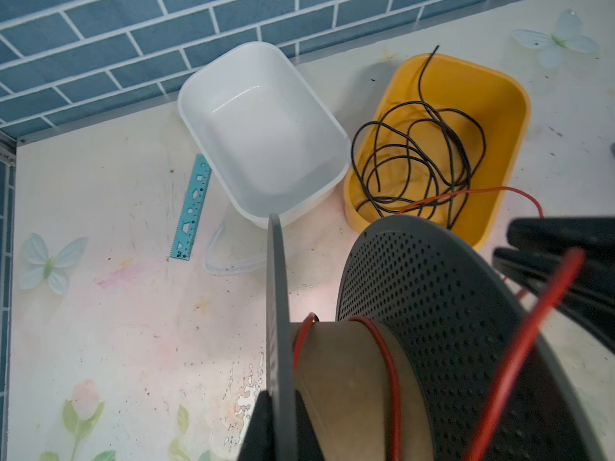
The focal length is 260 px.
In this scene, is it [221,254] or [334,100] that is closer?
[221,254]

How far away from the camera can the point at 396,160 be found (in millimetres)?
398

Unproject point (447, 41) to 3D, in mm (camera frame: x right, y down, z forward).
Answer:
(218, -280, 470)

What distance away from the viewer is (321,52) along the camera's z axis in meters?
0.477

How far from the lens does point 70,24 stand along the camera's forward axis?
336 mm

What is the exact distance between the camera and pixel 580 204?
15.32 inches

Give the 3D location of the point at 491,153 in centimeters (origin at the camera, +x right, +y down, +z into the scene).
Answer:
(23.7, -9.2, 37.9)

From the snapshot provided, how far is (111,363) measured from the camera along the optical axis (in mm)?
312

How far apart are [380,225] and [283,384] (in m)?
0.111

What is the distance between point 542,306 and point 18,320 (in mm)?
558

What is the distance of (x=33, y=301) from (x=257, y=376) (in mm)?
354

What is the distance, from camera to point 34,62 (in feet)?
1.162

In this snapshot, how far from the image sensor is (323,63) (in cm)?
45.8

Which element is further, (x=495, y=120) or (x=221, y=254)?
(x=495, y=120)

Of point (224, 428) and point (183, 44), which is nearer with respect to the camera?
point (224, 428)

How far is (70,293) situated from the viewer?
33.8cm

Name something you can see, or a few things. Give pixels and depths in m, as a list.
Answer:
- yellow tub [509, 119]: 0.373 m
- blue ruler [191, 208]: 0.379 m
- white tub [261, 131]: 0.416 m

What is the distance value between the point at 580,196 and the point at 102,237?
0.674 meters
